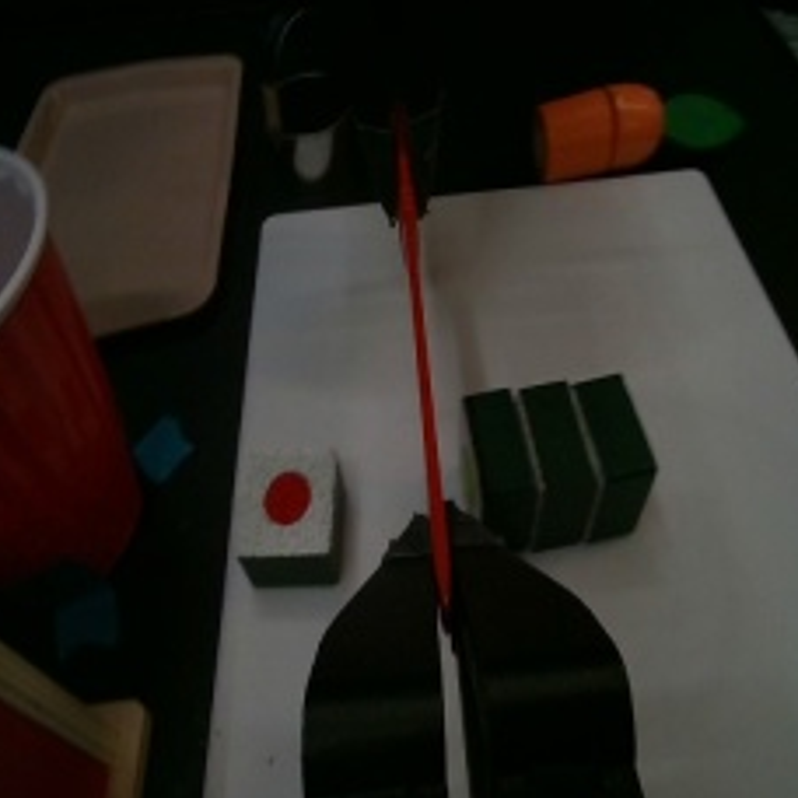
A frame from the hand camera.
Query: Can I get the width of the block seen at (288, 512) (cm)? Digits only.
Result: 4.0
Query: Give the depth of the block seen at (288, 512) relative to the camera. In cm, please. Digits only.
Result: 20.3
